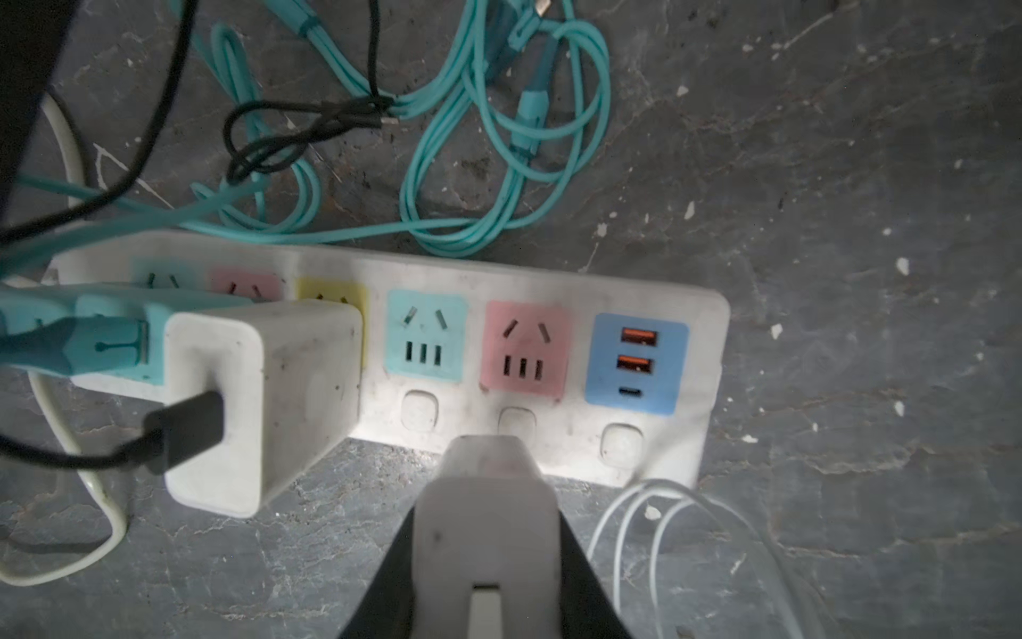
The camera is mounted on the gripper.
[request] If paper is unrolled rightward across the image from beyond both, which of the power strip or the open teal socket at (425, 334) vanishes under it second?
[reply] the power strip
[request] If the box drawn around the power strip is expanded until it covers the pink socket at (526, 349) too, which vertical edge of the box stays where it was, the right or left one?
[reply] right
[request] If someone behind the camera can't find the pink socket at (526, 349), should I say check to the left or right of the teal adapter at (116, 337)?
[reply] right
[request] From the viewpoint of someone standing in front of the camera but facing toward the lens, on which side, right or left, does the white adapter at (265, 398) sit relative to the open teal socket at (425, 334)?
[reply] right
